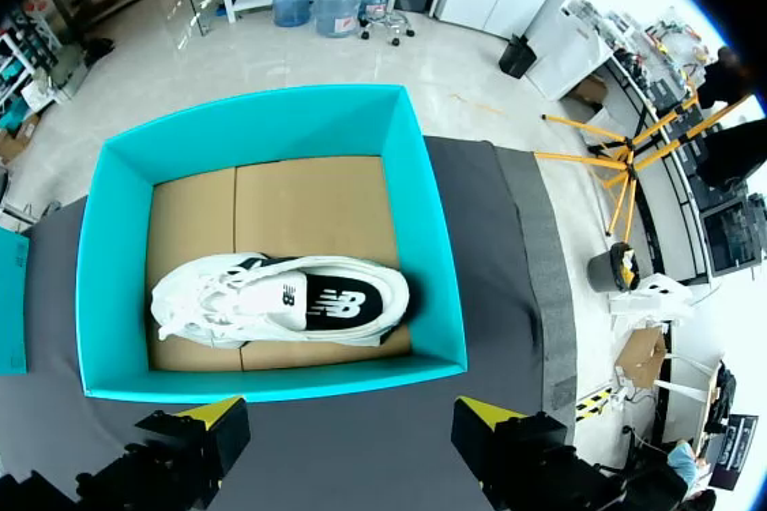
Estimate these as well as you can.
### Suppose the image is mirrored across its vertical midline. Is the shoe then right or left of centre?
Right

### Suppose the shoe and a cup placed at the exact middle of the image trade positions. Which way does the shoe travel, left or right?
Right

